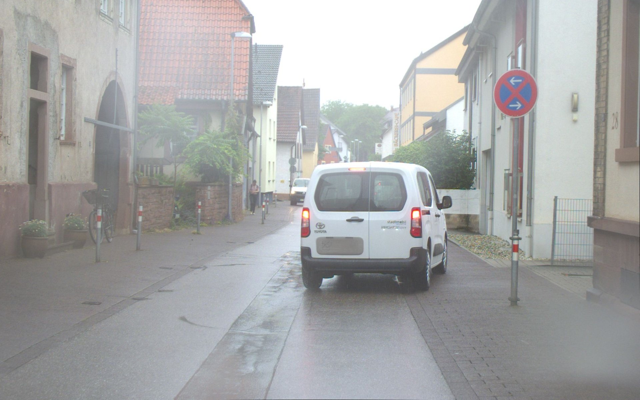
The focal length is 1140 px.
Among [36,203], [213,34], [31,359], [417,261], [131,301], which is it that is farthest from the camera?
[213,34]

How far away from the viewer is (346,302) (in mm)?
15092

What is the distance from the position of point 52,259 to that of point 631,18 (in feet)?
34.1

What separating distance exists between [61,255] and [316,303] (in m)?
6.80

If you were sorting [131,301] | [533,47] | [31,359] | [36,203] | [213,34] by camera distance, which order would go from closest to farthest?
[31,359], [131,301], [36,203], [533,47], [213,34]

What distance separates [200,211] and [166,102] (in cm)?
481

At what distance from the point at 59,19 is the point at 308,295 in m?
8.88

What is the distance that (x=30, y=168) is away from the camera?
64.0ft

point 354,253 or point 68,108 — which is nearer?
point 354,253

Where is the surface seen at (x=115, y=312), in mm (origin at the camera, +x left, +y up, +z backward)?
(2261, -1297, -12770)

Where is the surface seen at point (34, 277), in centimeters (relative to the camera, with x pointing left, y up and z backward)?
(394, -113, -1588)

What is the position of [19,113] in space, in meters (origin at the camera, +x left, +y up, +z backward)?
(4.92, 1.34, -18.82)

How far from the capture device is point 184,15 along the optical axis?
42.1 metres

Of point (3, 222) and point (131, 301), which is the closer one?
point (131, 301)

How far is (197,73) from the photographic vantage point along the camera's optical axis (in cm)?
4034

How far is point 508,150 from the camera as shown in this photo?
32.2 metres

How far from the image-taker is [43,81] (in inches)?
852

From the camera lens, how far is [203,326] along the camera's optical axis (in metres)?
11.8

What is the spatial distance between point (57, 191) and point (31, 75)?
2.77 metres

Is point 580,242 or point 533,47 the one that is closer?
point 580,242

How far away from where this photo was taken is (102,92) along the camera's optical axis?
81.0 feet

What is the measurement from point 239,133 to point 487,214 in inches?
352

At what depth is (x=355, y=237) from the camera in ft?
50.5
